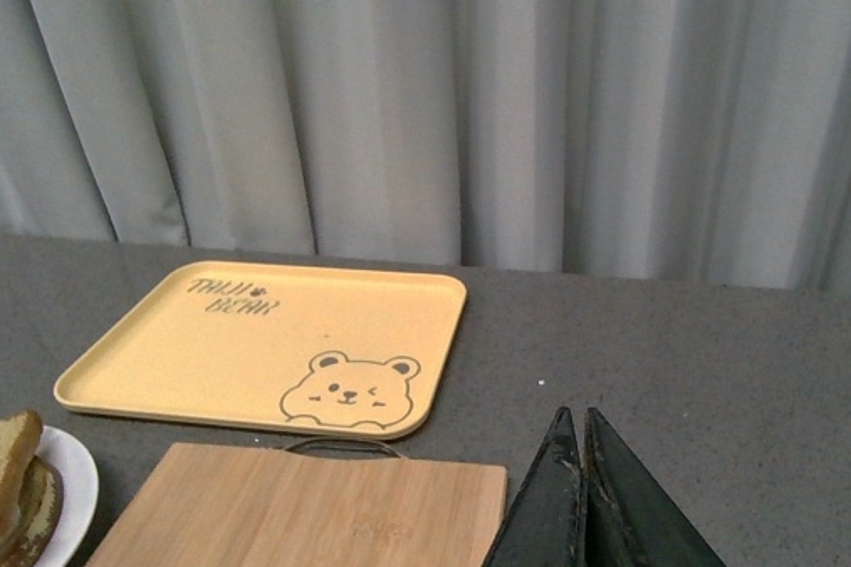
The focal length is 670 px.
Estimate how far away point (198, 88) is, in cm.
61.7
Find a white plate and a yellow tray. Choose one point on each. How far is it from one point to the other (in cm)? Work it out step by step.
White plate: at (57, 450), depth ~ 44.5 cm
Yellow tray: at (255, 346), depth ~ 59.2 cm
Offset in the image plane ~ 9.6 cm
Depth offset = 59.2 - 44.5 = 14.7 cm
Straight-line distance = sqrt(offset in the image plane**2 + depth offset**2) = sqrt(9.6**2 + 14.7**2) = 17.6 cm
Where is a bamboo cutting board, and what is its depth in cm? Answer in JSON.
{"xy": [247, 556], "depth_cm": 38.8}
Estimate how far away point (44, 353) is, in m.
0.591
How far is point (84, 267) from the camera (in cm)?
71.5
